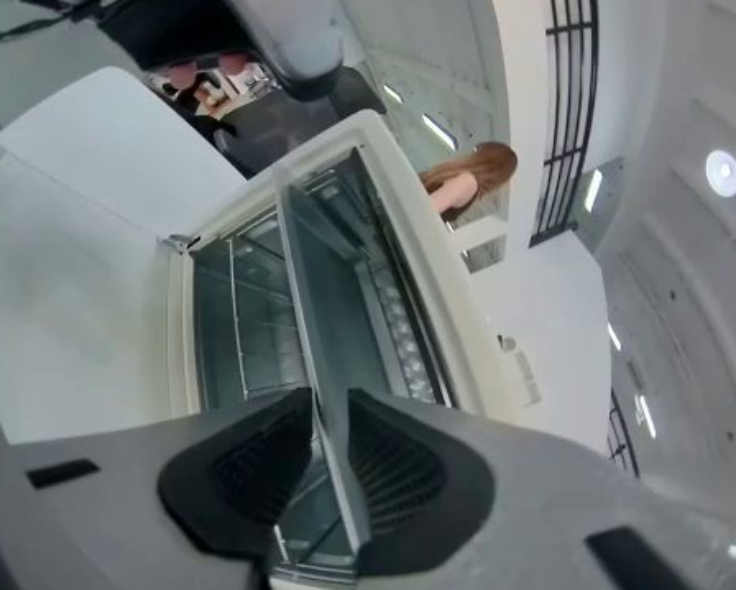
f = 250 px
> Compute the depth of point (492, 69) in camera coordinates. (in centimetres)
161.5 centimetres
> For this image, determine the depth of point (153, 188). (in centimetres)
21.9 centimetres
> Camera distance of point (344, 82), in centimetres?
79.5 centimetres
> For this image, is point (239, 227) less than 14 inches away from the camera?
yep
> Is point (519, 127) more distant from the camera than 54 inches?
yep
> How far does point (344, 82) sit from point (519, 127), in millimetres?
2065 millimetres
